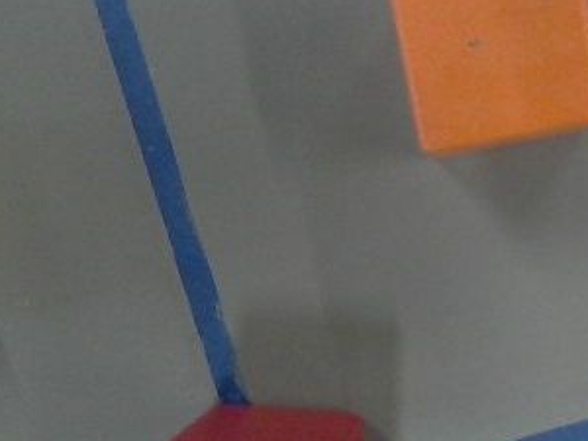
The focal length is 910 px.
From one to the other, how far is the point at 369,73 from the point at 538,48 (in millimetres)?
68

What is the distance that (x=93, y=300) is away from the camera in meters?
0.300

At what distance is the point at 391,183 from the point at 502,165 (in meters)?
0.035

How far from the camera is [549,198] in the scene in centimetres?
26.9

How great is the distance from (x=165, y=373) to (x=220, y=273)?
0.037 metres

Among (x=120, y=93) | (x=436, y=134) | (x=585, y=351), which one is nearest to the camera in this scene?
(x=436, y=134)

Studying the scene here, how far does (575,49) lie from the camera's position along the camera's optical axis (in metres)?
0.220

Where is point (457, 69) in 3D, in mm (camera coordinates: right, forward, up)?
(41, 226, 38)

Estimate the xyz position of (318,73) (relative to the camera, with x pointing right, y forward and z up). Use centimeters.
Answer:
(0.8, 28.2, 4.5)

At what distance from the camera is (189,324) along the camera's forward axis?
295 millimetres

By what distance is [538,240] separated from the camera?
0.889ft

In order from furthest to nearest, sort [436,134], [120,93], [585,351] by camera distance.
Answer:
[120,93]
[585,351]
[436,134]

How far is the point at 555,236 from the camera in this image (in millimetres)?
270

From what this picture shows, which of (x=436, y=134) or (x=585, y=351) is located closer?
(x=436, y=134)

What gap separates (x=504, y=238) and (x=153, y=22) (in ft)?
0.415

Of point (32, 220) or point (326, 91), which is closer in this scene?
point (326, 91)

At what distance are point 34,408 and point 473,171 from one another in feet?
0.523

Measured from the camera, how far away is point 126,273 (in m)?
0.297

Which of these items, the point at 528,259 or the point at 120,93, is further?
the point at 120,93

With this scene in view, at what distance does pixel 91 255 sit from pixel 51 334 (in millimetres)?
28

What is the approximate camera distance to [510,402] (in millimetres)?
275

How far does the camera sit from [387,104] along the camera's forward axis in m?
0.278

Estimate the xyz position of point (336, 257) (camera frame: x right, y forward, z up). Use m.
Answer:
(0.013, 0.284, -0.012)
